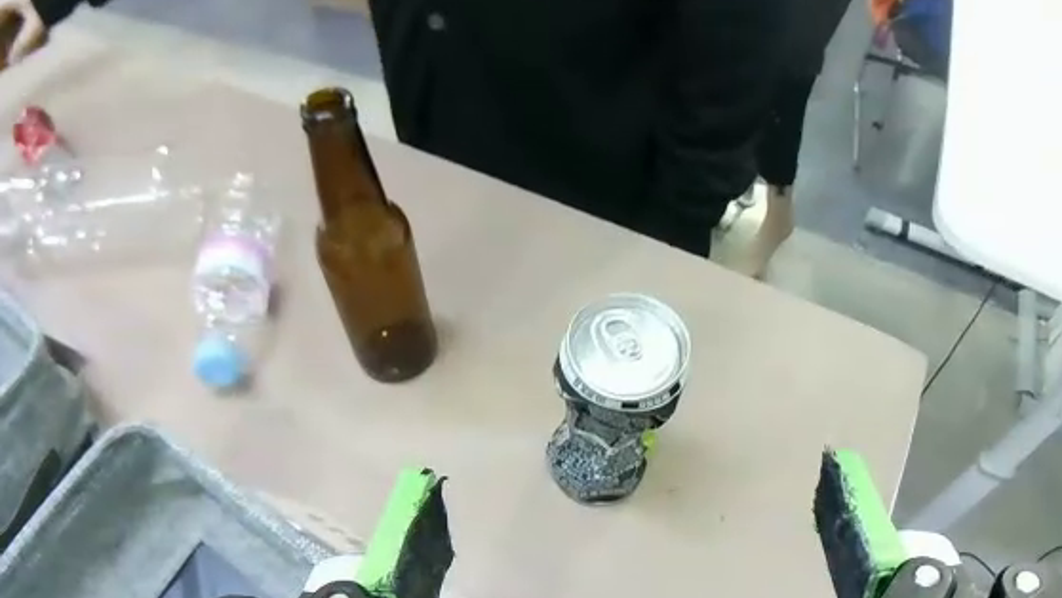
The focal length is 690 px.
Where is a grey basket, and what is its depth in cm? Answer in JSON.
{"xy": [137, 509], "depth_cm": 31.4}
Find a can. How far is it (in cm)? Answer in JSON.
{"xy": [623, 351], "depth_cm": 29.7}
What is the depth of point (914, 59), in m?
2.182
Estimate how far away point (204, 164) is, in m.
0.542
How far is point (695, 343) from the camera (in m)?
0.459
